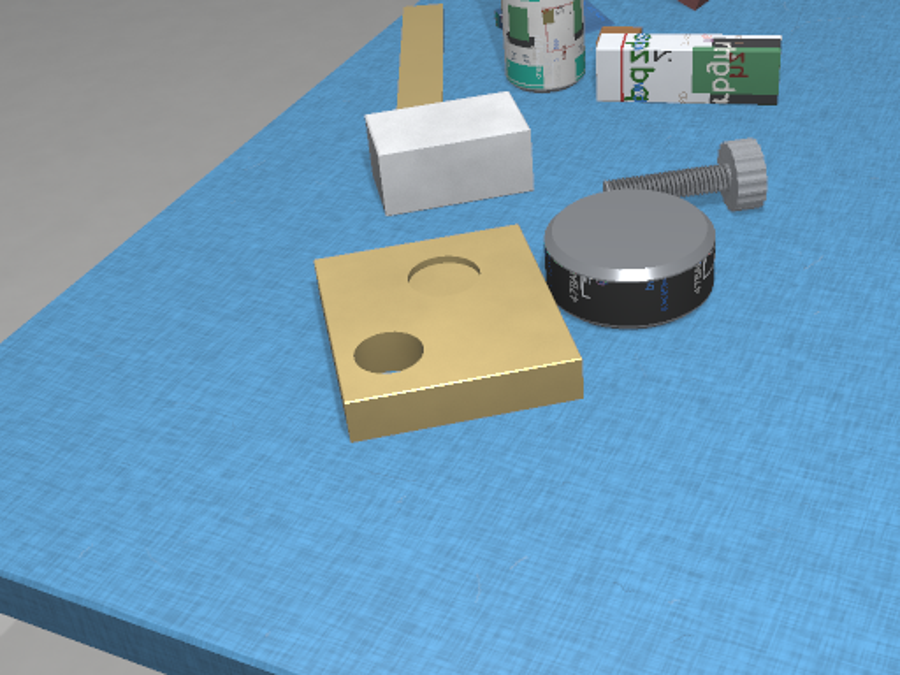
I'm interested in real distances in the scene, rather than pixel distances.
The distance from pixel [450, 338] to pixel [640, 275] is 10 cm.
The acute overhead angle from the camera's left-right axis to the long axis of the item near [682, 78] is 13 deg.
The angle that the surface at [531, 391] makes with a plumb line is 0 deg.
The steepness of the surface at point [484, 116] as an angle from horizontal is 0 deg.
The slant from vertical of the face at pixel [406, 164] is 0 deg.
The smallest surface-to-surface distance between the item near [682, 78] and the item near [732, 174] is 10 cm.
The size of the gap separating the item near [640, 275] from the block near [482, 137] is 7 cm.
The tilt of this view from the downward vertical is 55 deg.
